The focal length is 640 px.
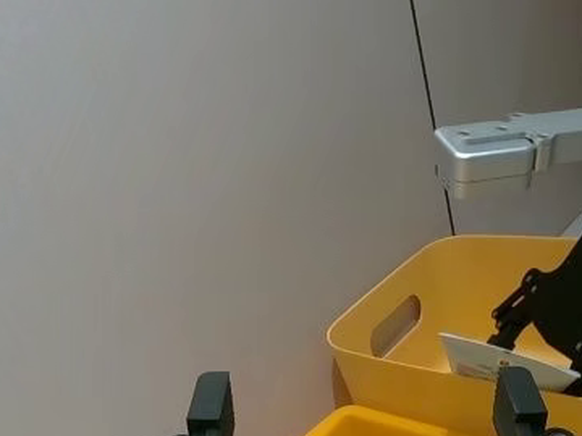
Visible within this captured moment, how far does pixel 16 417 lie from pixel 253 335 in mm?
160

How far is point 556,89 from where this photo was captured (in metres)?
0.767

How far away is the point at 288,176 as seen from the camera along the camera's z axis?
0.454 metres

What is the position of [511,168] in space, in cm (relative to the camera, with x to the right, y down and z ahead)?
(10.8, -2.4, 30.6)

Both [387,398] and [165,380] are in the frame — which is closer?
[165,380]

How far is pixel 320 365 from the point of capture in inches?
19.09

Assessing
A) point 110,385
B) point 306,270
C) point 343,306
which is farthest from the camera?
point 343,306

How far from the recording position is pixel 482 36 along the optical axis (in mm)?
632

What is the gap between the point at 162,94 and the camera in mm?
379

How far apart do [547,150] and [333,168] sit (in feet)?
0.671

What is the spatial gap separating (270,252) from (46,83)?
7.07 inches

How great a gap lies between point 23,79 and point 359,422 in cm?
30.1

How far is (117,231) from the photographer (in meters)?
0.361

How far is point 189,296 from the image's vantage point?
396mm

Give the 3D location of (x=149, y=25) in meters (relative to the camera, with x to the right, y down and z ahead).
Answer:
(-0.078, -0.107, 0.372)

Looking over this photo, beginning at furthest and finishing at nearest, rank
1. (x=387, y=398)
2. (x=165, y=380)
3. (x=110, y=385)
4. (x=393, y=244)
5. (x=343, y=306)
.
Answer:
(x=393, y=244) → (x=343, y=306) → (x=387, y=398) → (x=165, y=380) → (x=110, y=385)

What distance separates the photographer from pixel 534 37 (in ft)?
2.344

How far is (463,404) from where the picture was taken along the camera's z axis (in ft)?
1.269

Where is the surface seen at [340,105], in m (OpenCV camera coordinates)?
(0.038, -0.084, 0.488)

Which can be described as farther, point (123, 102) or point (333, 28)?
point (333, 28)

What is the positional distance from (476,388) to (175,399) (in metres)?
0.185

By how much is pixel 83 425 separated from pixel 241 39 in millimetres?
251

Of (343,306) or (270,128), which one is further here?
(343,306)
